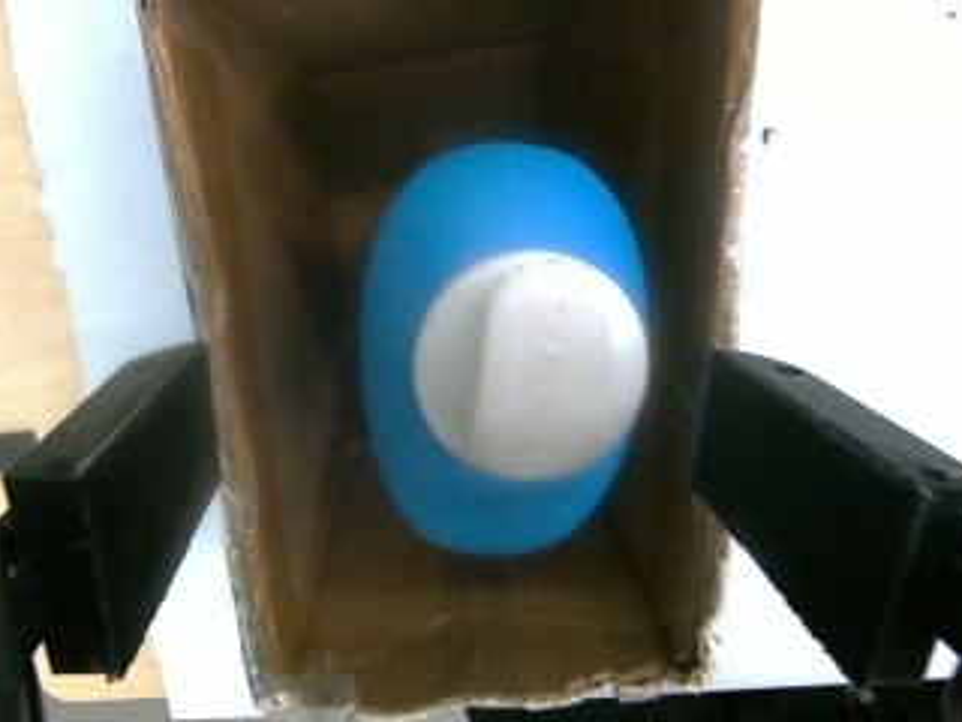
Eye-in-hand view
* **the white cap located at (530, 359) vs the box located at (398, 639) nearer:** the white cap
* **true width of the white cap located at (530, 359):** 3.1 cm
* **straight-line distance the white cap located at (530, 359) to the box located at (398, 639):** 10.1 cm
